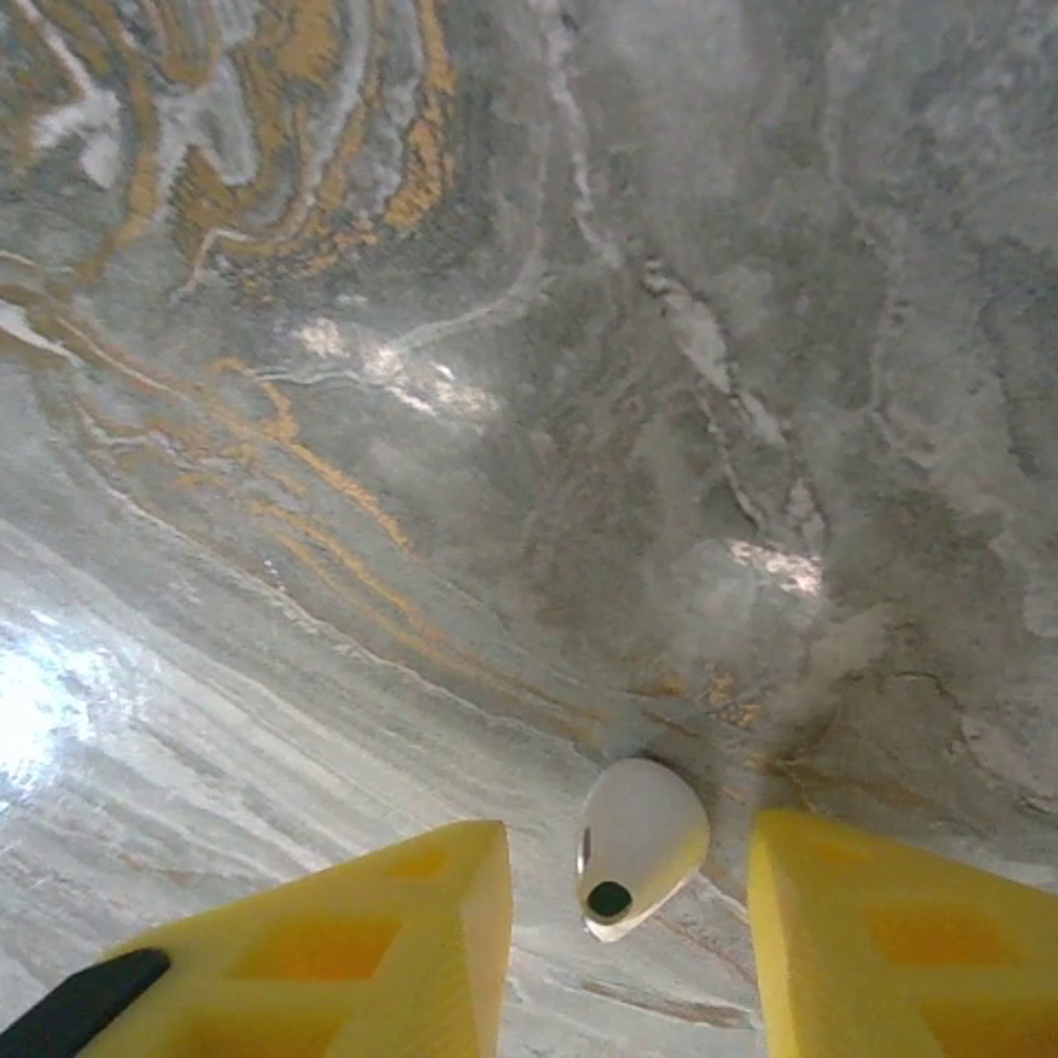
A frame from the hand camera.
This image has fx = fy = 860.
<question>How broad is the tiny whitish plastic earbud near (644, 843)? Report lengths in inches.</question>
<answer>0.6 inches</answer>
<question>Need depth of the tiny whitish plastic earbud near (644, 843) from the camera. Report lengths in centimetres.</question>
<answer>8.7 centimetres</answer>
